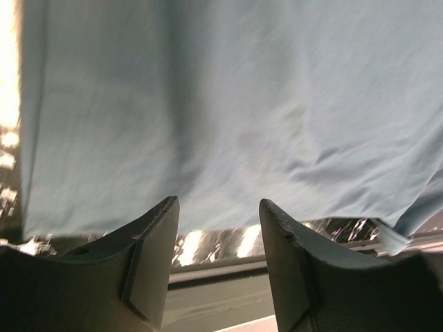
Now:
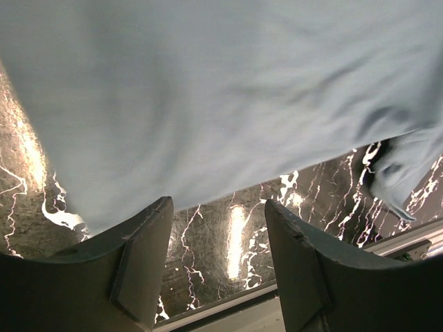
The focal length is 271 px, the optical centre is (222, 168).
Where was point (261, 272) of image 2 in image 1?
hidden
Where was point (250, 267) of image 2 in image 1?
hidden
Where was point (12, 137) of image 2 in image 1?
out of view
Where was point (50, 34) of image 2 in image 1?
out of view
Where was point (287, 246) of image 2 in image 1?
on the gripper
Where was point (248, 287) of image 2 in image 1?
hidden
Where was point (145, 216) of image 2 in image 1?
on the gripper
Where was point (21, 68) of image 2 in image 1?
out of view
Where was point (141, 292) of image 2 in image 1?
on the gripper
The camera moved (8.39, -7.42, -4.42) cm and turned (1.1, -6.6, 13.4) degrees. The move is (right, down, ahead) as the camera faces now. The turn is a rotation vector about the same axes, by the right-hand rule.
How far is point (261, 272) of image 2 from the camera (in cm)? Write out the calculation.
Match in image 1: hidden, so can't triangulate
Estimated depth ~ 36.5 cm
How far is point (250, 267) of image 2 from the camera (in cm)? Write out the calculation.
Match in image 1: hidden, so can't triangulate
Estimated depth ~ 34.9 cm
